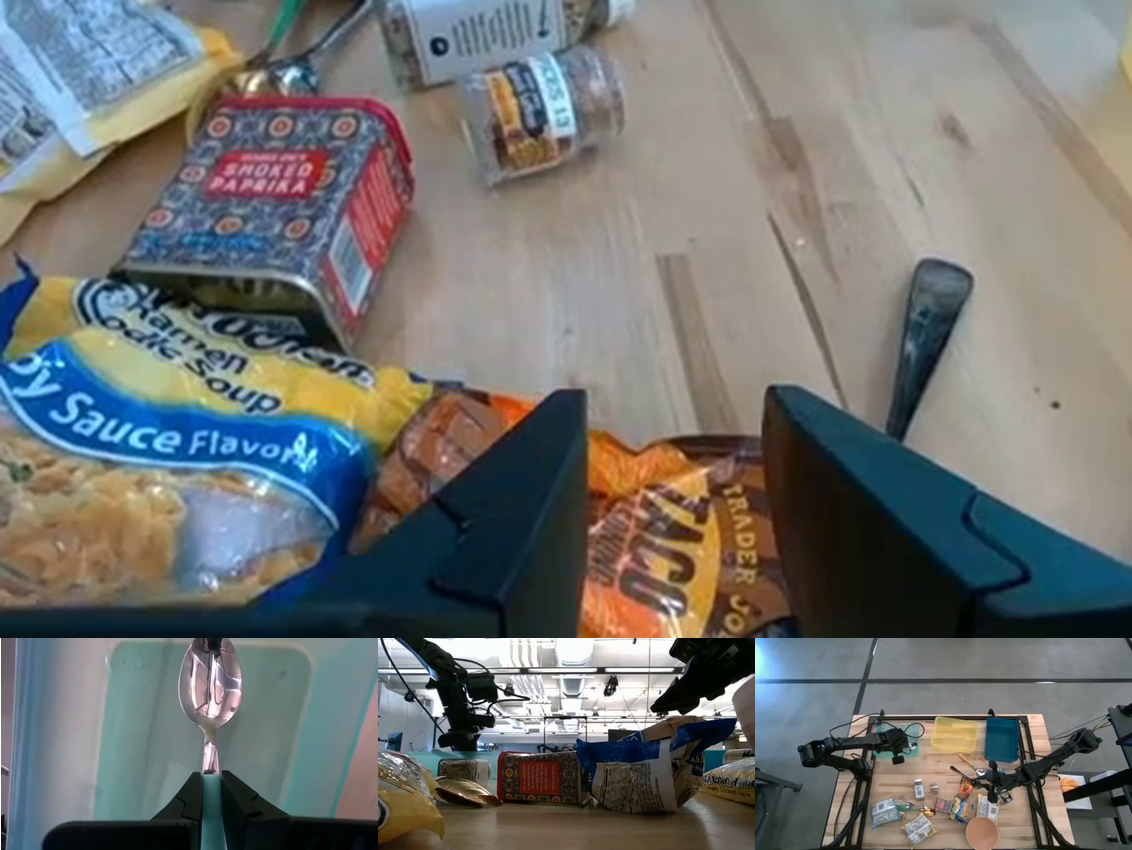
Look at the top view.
my fingertips and the red tin at (265, 192): how far apart? Use centimeters. Tell me briefly.
Looks like 19.8 centimeters.
After a 5 centimeters push forward along its pointing axis, is the end effector still shy of the orange snack packet at (656, 569)?
Yes
In the wrist cam view, is the orange snack packet at (656, 569) up or down from where the gripper points, and by how much? Use centimeters. Answer in a sentence.
Offset is 8.3 centimeters down.
